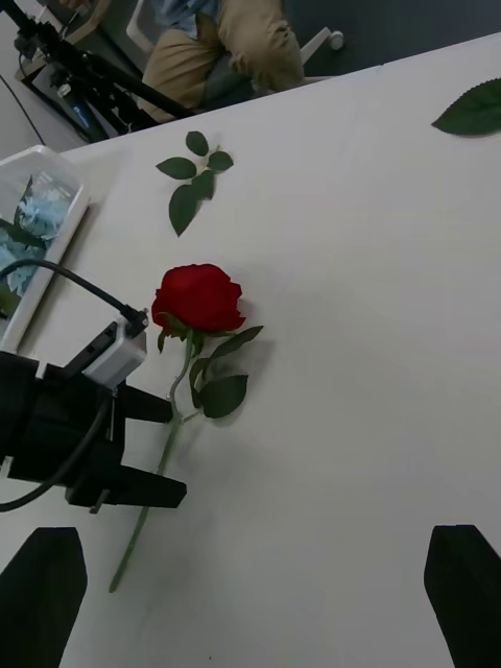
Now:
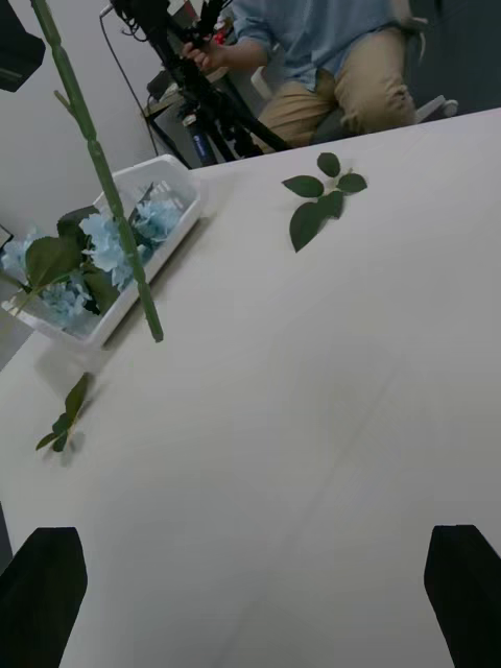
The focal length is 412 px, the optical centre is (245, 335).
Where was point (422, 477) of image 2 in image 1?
[286, 435]
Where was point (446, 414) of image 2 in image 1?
[301, 379]
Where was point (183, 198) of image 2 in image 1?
[68, 187]
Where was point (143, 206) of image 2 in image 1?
[25, 203]
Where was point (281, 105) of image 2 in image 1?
[164, 58]
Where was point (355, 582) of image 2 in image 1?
[243, 529]
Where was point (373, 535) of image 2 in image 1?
[254, 490]
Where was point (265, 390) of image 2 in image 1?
[164, 377]
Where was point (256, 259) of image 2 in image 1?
[144, 247]
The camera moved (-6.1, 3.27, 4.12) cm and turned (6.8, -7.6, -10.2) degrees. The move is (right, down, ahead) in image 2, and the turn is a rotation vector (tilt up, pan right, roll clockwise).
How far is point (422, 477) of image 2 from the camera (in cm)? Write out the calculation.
In image 1: (286, 435)
Lens distortion: small
With the camera's turn undone = (286, 435) rotated by (-6.8, 7.6, 10.2) degrees = (321, 502)
Parallax in x = 321 - 422 = -101 px
Pixels from centre = 321 - 245 = 76 px
Depth = (focal length * move right - pixels from centre * move ahead) / parallax = (412 * (-6.1) - 76 * 4.12) / (-101) = (-2513.2 - 313.12) / (-101) = -2826.32 / (-101) = 28.0 cm
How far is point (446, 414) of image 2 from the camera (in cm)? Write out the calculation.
In image 1: (301, 379)
Lens distortion: small
With the camera's turn undone = (301, 379) rotated by (-6.8, 7.6, 10.2) degrees = (346, 446)
Parallax in x = 346 - 446 = -100 px
Pixels from centre = 346 - 245 = 101 px
Depth = (focal length * move right - pixels from centre * move ahead) / parallax = (412 * (-6.1) - 101 * 4.12) / (-100) = (-2513.2 - 416.12) / (-100) = -2929.32 / (-100) = 29.3 cm
